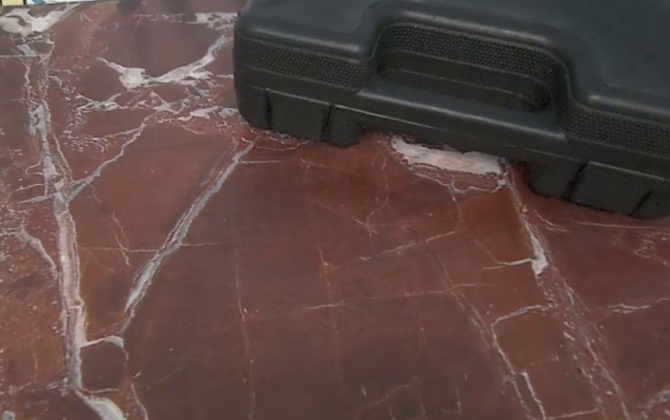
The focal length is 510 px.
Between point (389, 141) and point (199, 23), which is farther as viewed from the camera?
point (199, 23)

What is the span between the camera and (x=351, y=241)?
0.248 m

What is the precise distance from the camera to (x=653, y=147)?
240 mm

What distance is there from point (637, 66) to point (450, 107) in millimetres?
85

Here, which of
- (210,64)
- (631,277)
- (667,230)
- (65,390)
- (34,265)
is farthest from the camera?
(210,64)

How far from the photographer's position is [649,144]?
24.0cm

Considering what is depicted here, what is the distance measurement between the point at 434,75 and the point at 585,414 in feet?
0.499

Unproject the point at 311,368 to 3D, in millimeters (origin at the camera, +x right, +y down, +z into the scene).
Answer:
(-11, 59, 206)

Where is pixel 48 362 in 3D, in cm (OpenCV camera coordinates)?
(-11.3, 5.6, 19.3)

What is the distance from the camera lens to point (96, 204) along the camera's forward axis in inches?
9.63

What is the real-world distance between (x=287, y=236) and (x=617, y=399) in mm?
149

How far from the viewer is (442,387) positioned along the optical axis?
0.207 m

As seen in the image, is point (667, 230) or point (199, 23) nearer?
point (667, 230)

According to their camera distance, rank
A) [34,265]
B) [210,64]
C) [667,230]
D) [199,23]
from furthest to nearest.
1. [199,23]
2. [210,64]
3. [667,230]
4. [34,265]

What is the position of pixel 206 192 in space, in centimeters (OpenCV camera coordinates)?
(-6.7, -0.9, 25.8)

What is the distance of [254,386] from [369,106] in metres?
0.136

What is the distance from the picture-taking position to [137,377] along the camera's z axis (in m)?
0.194

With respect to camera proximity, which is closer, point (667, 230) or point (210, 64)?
point (667, 230)

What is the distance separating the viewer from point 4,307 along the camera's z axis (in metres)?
0.205

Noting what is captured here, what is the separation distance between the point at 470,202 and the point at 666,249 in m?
0.095

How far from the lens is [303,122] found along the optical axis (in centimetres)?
27.2

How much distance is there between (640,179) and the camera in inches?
9.91

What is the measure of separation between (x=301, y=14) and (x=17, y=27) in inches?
8.72
